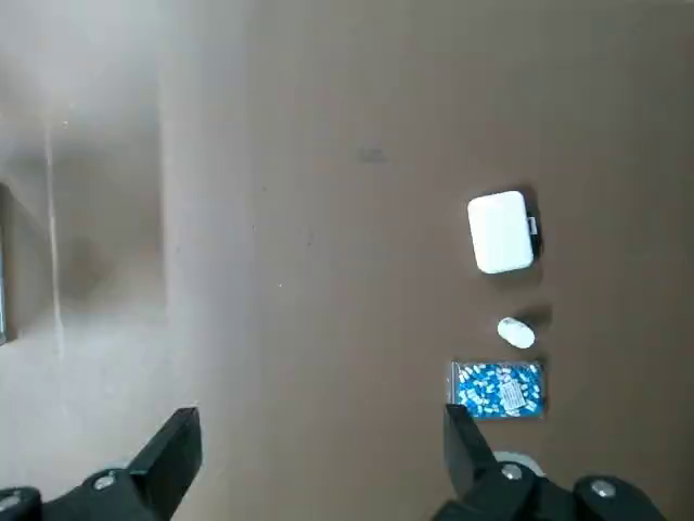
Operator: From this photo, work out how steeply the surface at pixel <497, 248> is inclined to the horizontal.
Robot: 3°
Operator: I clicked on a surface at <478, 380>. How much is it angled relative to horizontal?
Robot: 4°
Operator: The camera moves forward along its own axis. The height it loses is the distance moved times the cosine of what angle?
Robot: 4°
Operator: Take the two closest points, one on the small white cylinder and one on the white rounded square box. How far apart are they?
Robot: 7.0 cm
